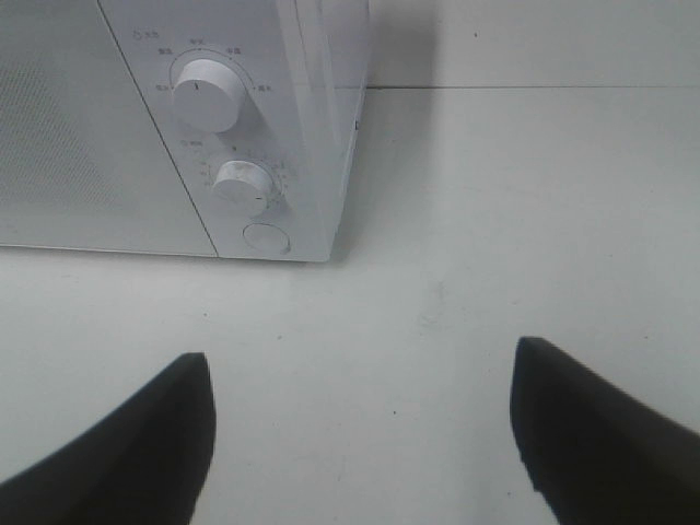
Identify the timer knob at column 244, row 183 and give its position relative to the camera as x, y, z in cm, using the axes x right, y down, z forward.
-6.8, -3.8, 35.1
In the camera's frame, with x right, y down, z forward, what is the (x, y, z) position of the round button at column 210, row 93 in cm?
-7.6, -8.1, 29.8
